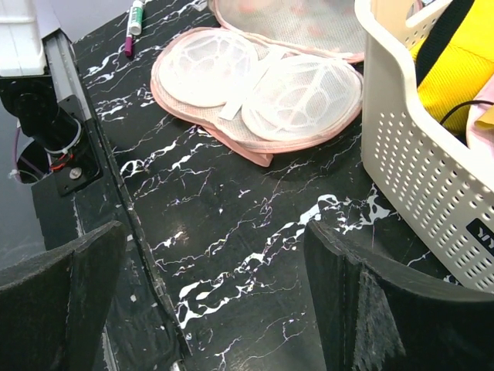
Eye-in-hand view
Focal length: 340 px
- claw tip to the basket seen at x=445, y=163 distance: 6.5 in.
